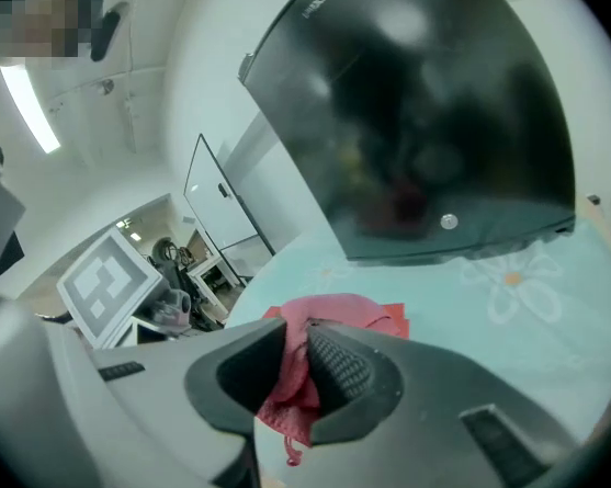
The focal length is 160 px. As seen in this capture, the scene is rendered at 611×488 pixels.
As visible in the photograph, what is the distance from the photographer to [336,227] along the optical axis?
31.2cm

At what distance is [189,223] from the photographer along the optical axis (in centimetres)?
255.6

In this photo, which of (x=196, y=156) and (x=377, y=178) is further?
(x=196, y=156)

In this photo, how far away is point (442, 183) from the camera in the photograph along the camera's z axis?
162 mm

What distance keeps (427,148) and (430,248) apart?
5.51 inches

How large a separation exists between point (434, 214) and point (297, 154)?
23.3 cm

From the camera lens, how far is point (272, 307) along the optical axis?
0.314 m

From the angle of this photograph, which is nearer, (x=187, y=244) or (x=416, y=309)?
(x=416, y=309)

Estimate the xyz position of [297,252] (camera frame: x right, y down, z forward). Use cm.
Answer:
(-2.9, 3.4, 63.4)

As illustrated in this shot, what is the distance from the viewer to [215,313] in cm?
223.4

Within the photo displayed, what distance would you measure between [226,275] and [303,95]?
3.173 meters

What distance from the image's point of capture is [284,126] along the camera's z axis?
0.803ft

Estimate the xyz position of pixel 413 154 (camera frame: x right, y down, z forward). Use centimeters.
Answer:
(13.1, -10.6, 16.5)

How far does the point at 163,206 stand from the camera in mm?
2853

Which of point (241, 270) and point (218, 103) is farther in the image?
point (241, 270)

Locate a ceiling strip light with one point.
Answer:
(26, 108)

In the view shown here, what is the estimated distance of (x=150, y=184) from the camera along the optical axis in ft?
6.561

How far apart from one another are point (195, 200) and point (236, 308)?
1655 millimetres
